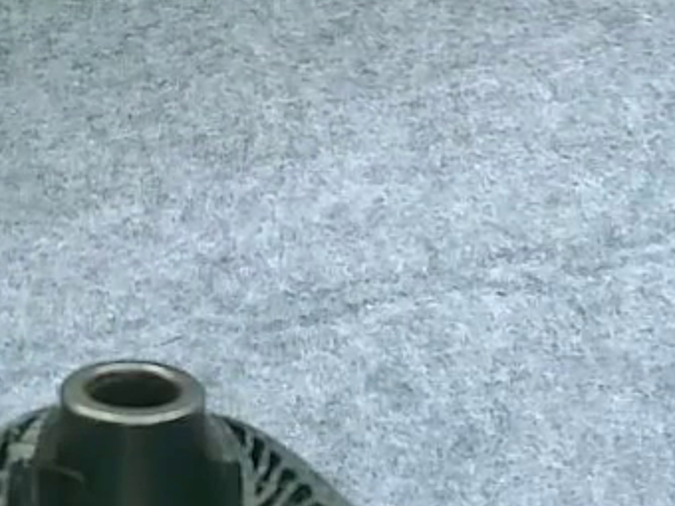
Distance of point x=70, y=50 relative to point x=120, y=98?
a. 0.027 meters
b. 0.127 meters
c. 0.059 meters
d. 0.275 meters
a
Please tell me the depth of point x=70, y=50 as seen from the camera.
a. 0.428 meters
b. 0.275 meters
c. 0.667 meters
b
Tell which is farther away: point x=54, y=306 or point x=314, y=133.
a. point x=54, y=306
b. point x=314, y=133
b
